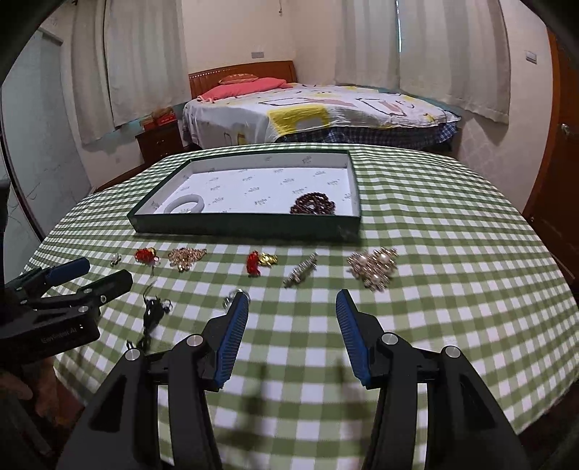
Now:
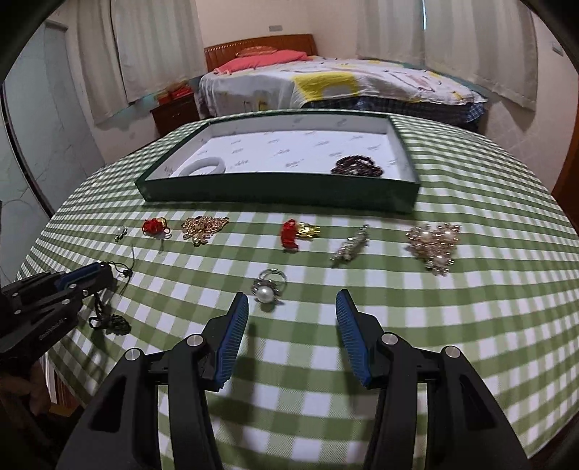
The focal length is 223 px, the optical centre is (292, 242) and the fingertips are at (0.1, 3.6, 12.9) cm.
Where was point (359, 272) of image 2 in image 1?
[306, 291]
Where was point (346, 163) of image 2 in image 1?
[305, 200]
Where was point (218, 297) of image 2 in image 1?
[198, 312]
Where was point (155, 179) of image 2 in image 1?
[145, 214]
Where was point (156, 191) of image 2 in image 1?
[146, 224]
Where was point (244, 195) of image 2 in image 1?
[219, 230]
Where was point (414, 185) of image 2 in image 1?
[356, 219]
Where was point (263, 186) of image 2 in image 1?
[233, 224]
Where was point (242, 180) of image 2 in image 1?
[218, 218]
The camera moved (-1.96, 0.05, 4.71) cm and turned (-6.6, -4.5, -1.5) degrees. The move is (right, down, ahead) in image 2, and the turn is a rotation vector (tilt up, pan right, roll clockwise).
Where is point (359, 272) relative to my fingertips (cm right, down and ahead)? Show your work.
In image 1: (306, 291)
Lens distortion: small
Without the rotation = (306, 291) rotated by (6.6, 4.5, 1.5) degrees = (322, 265)
Disparity in x = 322 − 359 = -37 px
Pixels from centre = 322 − 292 = 30 px
Depth = (focal length × move right − pixels from centre × move ahead) ÷ disparity = (223 × (-1.96) − 30 × 4.71) ÷ (-37) = (-437.08 − 141.3) ÷ (-37) = -578.38 ÷ (-37) = 15.6 cm
Right of the camera ≈ 4.8 cm
Down from the camera ≈ 2.2 cm
From the fingertips = (right, down, depth) − fingertips = (4.8, 2.2, 15.6) − (0.1, 3.6, 12.9) = (4.7, -1.4, 2.7) cm
Between the fingers? no
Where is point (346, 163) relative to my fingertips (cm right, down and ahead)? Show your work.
In image 1: (305, 200)
Lens distortion: too large to triangulate
Estimated depth ≈ 23.1 cm
Right of the camera ≈ 6.0 cm
Down from the camera ≈ -8.7 cm
From the fingertips = (right, down, depth) − fingertips = (6.0, -8.7, 23.1) − (0.1, 3.6, 12.9) = (5.9, -12.3, 10.2) cm
Between the fingers? no
